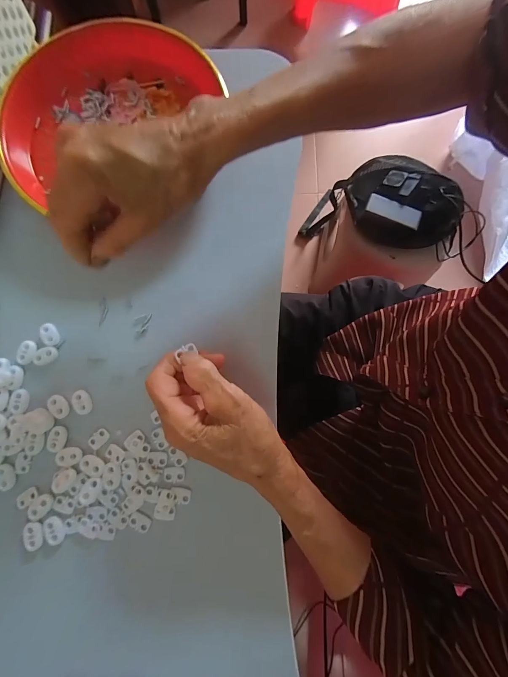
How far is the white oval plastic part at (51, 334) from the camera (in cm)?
27.8
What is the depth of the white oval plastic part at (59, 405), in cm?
26.7
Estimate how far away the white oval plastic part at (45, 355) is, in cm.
27.4
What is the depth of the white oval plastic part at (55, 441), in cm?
26.0
